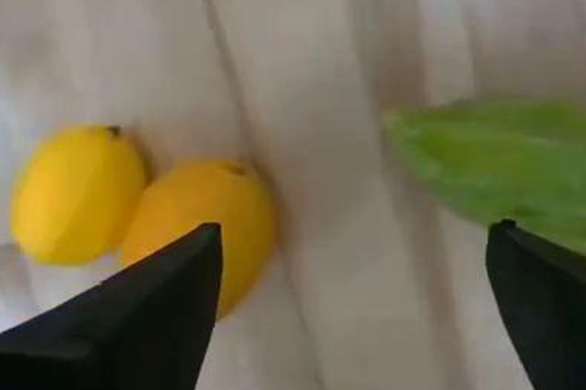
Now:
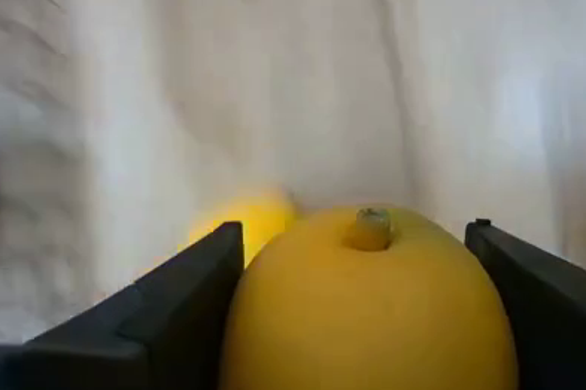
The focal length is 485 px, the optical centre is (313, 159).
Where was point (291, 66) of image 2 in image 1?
out of view
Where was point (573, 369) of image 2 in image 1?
on the gripper
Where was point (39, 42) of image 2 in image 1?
out of view
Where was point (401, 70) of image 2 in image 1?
out of view
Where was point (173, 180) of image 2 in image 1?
[0, 120]
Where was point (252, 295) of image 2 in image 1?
moved
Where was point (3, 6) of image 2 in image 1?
out of view
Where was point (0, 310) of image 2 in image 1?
out of view
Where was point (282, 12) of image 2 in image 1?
out of view
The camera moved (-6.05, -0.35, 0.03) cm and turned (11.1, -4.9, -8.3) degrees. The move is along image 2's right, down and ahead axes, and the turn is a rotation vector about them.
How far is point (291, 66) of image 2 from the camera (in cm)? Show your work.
Match in image 1: out of view, so can't triangulate
Depth ≈ 23.3 cm
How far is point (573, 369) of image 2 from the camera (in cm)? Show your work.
Match in image 1: it moves with the camera, so can't triangulate
Depth ≈ 6.8 cm
